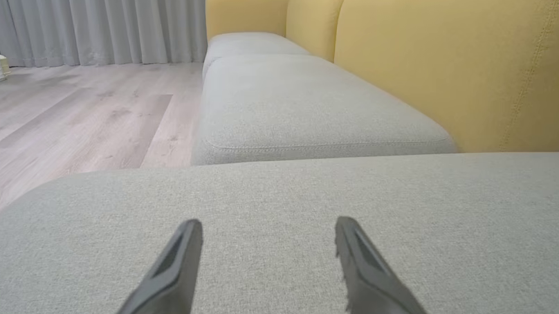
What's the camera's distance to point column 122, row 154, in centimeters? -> 144.2
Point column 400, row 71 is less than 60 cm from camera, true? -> no
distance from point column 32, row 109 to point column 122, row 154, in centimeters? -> 107.5
